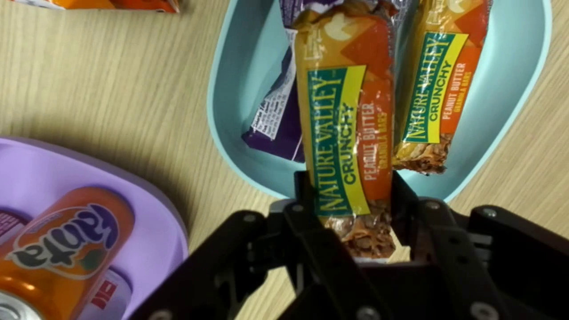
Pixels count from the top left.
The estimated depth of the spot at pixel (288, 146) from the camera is 224mm.
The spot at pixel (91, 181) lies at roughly 249mm from the camera.
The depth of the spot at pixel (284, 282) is 296mm.
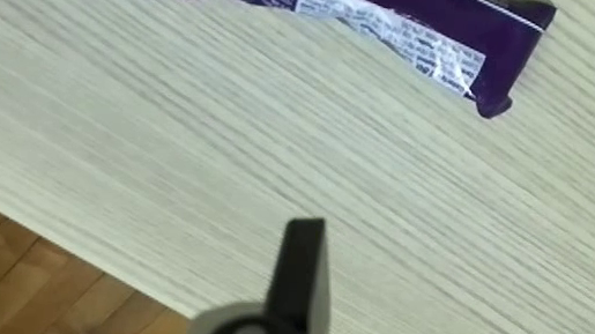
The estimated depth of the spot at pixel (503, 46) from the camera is 293mm.
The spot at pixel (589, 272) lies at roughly 365mm from the camera.
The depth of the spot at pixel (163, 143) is 368mm.
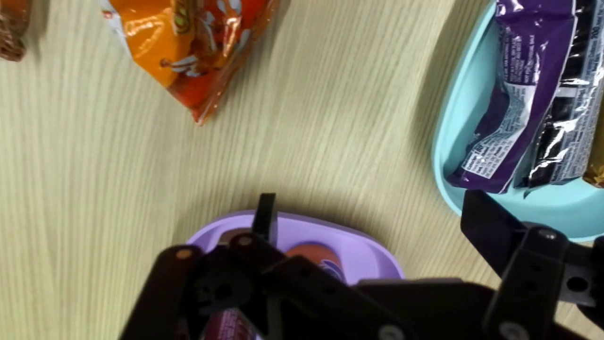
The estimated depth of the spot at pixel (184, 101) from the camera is 208mm.
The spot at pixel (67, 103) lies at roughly 238mm from the camera.
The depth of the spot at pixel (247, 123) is 252mm.
